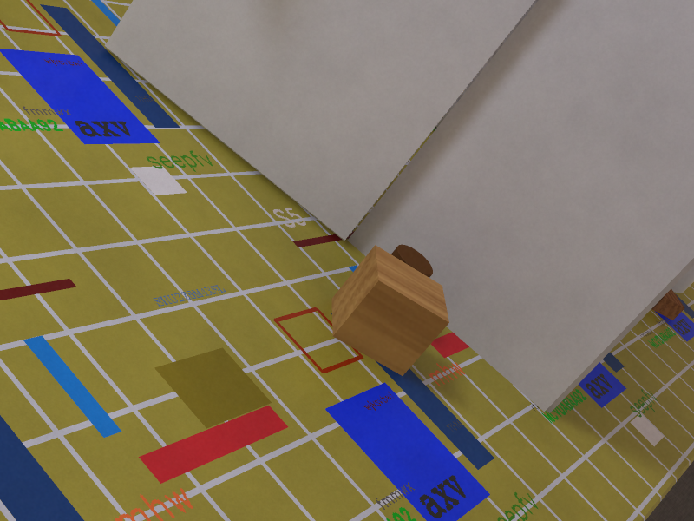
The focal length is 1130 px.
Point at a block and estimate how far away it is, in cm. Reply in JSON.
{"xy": [389, 311], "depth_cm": 58.1}
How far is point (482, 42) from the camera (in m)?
0.626
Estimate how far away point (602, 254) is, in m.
0.644
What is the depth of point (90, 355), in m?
0.452
